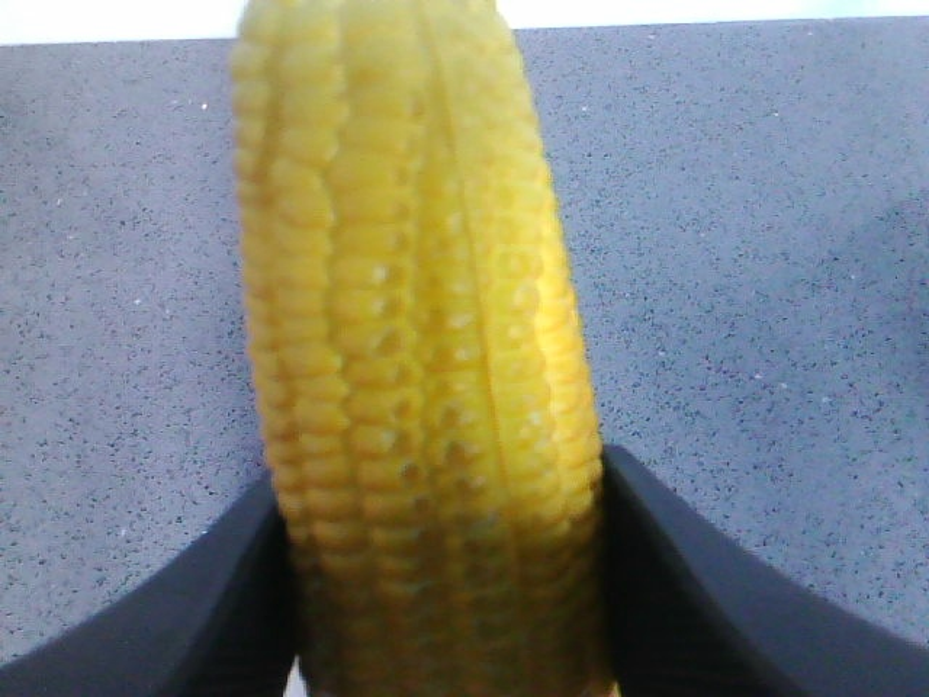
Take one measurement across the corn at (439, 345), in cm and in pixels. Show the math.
True size ≈ 4.4 cm
Endpoints: (254, 376), (578, 323)
Apparent size = √((578 - 254)² + (376 - 323)²) = 328 px
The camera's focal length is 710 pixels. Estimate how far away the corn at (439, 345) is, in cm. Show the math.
Distance from the camera = focal length · true size / apparent size = 710 · 4.4 / 328 = 9.5 cm
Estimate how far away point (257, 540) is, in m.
0.090
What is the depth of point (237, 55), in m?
0.088
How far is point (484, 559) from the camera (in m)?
0.092
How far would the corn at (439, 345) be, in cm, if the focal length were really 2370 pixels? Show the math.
Distance from the camera = focal length · true size / apparent size = 2370 · 4.4 / 328 = 31.8 cm
